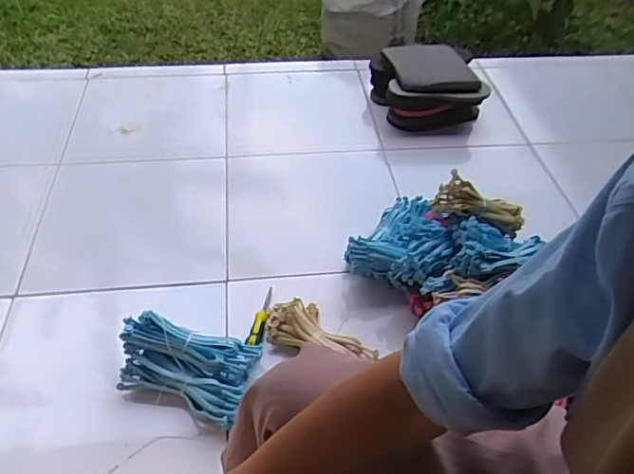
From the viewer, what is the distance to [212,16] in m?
2.229

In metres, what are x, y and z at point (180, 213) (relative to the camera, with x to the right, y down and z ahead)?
(-0.472, -0.081, 1.869)

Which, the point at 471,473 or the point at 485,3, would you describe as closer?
the point at 471,473

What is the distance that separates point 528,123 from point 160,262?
4.449ft

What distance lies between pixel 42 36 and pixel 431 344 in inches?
85.29

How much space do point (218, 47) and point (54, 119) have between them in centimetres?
81.2

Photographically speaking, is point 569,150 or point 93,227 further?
point 93,227

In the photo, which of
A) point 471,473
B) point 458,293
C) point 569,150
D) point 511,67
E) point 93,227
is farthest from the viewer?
point 93,227

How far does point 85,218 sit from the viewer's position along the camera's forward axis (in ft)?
5.781

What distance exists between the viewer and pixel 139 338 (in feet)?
2.766

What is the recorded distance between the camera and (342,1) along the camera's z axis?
161.7cm

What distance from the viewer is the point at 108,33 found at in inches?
81.33

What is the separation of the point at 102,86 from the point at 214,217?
0.629 m

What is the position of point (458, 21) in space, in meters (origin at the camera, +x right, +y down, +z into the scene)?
(0.531, -0.809, 2.018)

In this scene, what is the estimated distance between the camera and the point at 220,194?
186.7 cm

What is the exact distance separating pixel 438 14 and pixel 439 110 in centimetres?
90.0

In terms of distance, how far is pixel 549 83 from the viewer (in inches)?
59.26

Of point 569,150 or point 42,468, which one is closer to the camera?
point 569,150

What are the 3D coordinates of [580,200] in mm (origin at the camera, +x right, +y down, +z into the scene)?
(711, -99, 1454)

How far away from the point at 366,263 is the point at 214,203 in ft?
3.456

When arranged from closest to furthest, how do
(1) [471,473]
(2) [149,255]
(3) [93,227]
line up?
(1) [471,473], (3) [93,227], (2) [149,255]

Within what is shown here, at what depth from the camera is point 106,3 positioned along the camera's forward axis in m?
2.241

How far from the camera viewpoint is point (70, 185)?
1630 millimetres
